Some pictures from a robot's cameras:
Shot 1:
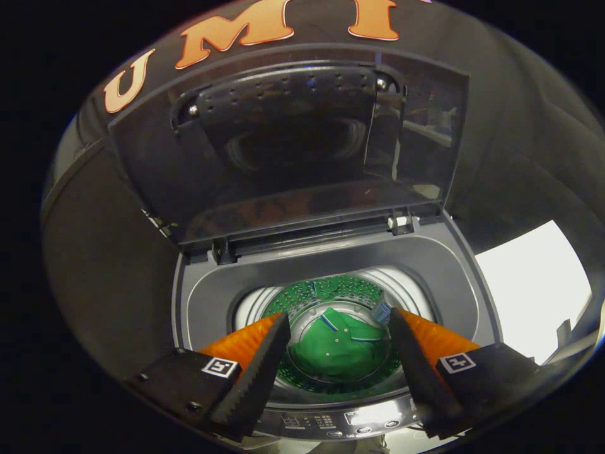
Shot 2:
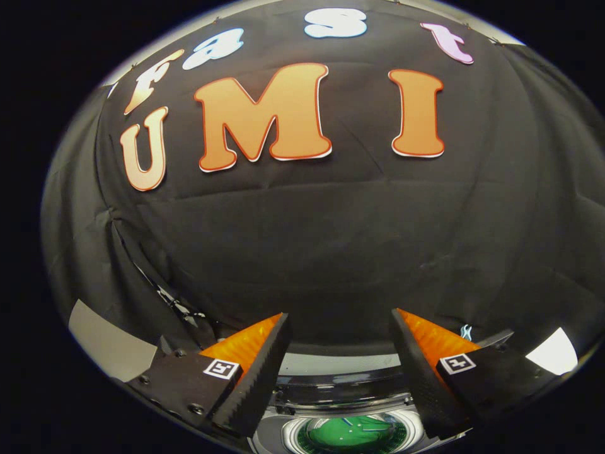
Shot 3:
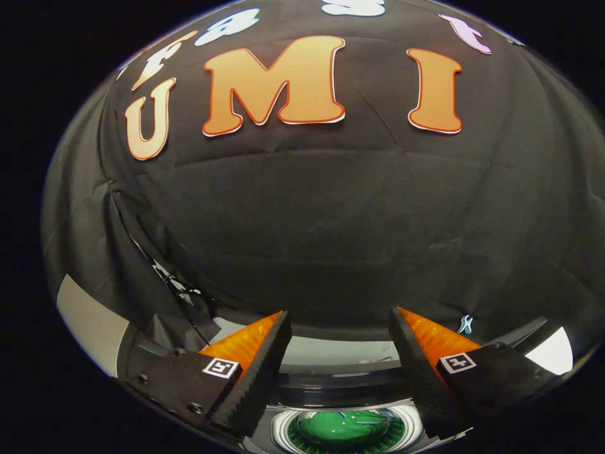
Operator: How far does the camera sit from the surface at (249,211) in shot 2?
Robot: approximately 0.582 m
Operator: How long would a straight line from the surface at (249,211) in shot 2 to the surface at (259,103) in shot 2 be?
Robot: approximately 0.351 m
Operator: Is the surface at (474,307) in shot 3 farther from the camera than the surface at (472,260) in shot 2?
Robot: yes
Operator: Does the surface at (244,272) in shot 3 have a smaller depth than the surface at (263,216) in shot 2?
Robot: no
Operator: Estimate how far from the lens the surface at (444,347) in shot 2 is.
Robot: approximately 0.071 m
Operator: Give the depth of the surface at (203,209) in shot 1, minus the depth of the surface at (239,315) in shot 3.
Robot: -0.937 m
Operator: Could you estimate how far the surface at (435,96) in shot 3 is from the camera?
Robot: approximately 0.337 m
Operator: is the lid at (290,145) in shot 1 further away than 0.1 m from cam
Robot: yes
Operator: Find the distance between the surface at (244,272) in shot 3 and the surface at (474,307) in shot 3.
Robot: approximately 1.080 m
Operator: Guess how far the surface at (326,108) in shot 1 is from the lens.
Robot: approximately 0.137 m
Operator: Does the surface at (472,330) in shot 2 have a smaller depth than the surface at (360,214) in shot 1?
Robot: no
